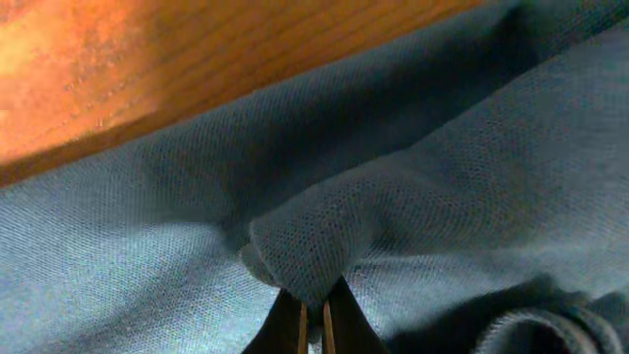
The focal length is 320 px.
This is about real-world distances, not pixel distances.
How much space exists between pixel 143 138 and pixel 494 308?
133mm

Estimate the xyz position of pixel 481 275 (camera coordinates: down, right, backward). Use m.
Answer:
(0.034, 0.057, -0.109)

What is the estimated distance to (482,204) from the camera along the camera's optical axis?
0.09m

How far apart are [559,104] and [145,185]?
0.12 meters

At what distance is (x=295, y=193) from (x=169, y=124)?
0.150 feet

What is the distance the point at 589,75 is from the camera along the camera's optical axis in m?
0.09

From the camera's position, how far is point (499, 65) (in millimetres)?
103

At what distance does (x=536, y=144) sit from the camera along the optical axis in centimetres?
9.1

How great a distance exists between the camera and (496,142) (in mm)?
92

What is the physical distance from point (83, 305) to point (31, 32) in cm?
8.6

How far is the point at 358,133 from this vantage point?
0.343ft

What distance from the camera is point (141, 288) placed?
0.11 metres

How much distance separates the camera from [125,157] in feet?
0.32

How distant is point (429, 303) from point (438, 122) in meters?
0.06

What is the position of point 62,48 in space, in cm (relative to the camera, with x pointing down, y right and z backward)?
(-3.8, -7.4, -9.3)

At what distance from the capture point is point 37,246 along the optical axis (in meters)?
0.10

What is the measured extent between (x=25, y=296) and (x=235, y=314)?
68mm

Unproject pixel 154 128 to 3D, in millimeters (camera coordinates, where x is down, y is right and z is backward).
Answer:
(-15, -51, -102)
